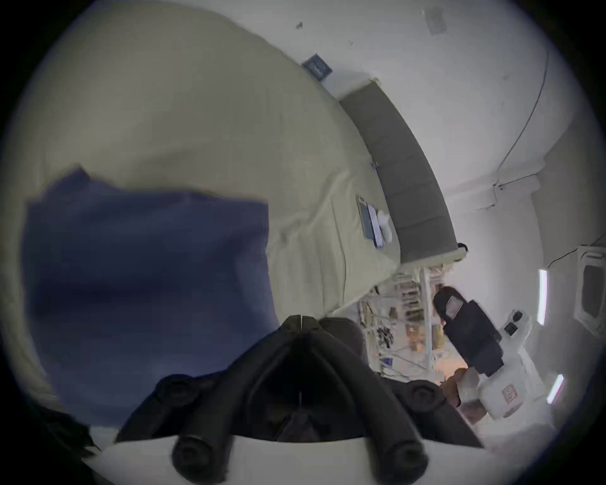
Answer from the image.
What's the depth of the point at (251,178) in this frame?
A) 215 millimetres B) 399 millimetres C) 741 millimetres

A

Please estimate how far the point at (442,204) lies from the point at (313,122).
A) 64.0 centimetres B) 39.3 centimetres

A

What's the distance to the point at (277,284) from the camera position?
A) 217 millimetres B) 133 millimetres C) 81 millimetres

A

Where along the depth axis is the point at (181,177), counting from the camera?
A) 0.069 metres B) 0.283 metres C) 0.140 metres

C

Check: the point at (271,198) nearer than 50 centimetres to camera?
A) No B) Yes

B

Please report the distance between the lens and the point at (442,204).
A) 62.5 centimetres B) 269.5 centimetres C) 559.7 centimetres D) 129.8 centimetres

A

